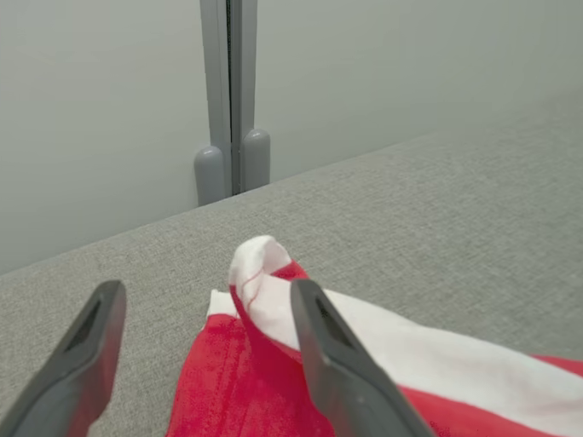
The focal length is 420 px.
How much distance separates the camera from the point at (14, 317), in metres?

It's about 0.184 metres away.

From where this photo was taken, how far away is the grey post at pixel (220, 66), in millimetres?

About 455 millimetres.

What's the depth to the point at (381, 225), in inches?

It's about 9.8 inches away.

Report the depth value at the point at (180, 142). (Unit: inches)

I'd estimate 18.7 inches.

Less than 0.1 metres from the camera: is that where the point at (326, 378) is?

Yes

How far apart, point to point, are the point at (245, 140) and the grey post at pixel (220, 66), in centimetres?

Close to 10.9 centimetres.

